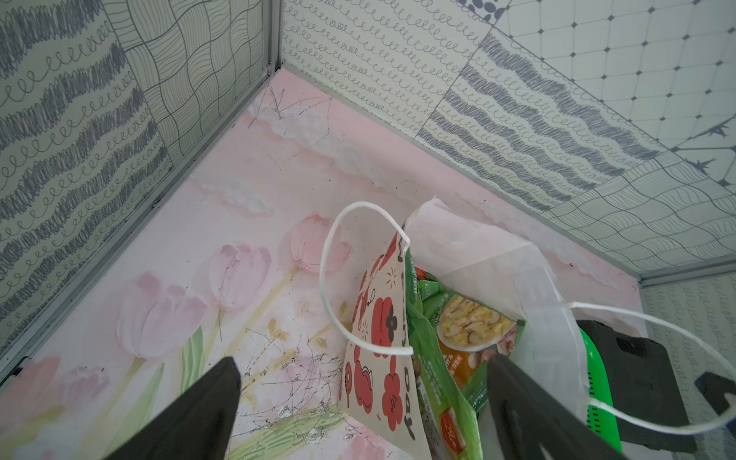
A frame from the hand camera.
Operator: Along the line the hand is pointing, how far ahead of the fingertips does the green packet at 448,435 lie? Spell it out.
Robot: Forty millimetres.
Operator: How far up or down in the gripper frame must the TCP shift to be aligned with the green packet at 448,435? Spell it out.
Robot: Down one hundred twenty-four millimetres.
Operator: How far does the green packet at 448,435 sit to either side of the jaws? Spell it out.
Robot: Right sixty-two millimetres.
